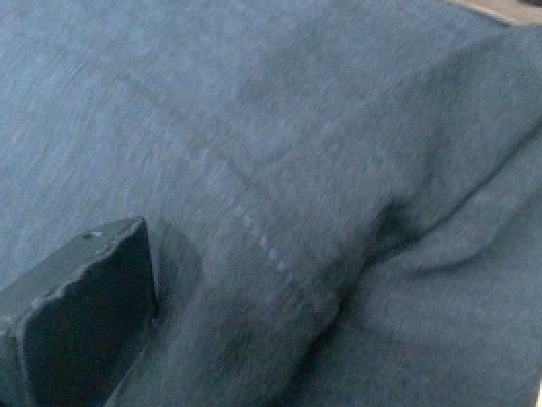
3D dist the spot at pixel (x=276, y=52) to the cloth at (x=393, y=229): 5.2 centimetres
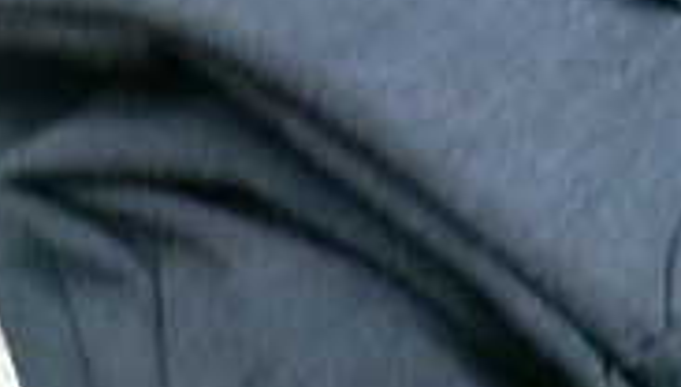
3D dist the cloth at (x=418, y=381) to the spot at pixel (x=269, y=98): 3.6 centimetres
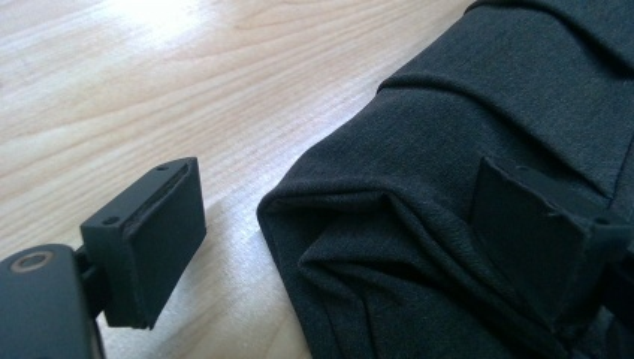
3D dist the spot at pixel (x=226, y=44) to the garment at (x=450, y=150): 10.3 centimetres
